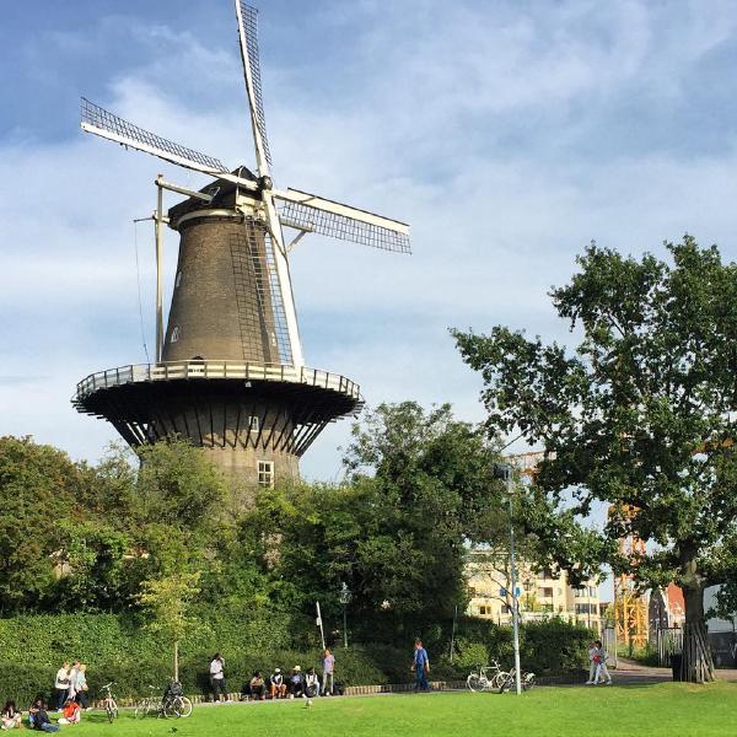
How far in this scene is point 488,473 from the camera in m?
45.9

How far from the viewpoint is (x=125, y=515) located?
1608 inches

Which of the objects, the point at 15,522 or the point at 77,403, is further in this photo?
the point at 77,403

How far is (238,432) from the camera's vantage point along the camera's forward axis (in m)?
52.2

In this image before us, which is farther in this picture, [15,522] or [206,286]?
[206,286]

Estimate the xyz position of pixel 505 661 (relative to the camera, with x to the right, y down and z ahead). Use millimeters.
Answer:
(5321, 11381, 42531)

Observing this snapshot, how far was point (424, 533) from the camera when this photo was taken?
140ft

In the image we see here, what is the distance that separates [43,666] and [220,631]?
288 inches

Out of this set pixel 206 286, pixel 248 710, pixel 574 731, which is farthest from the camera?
pixel 206 286

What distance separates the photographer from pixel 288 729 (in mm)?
22938

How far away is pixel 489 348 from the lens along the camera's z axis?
123ft

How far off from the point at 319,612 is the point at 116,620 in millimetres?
8035

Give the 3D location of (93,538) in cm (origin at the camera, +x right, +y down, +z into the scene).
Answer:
(-939, 582, 3744)

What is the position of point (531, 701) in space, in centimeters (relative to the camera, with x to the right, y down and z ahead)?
(433, 888, 2916)

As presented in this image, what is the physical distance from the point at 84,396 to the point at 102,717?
2629 centimetres

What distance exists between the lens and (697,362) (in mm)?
34719

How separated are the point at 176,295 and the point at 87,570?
19.6m

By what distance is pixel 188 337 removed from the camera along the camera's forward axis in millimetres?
52625

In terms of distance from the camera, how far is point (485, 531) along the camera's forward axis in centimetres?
4481

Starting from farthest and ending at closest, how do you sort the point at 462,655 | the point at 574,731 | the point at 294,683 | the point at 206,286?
the point at 206,286 > the point at 462,655 > the point at 294,683 > the point at 574,731

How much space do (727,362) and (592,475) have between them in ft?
18.5

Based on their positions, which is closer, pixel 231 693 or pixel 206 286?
pixel 231 693

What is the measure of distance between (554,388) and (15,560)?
18.4 meters
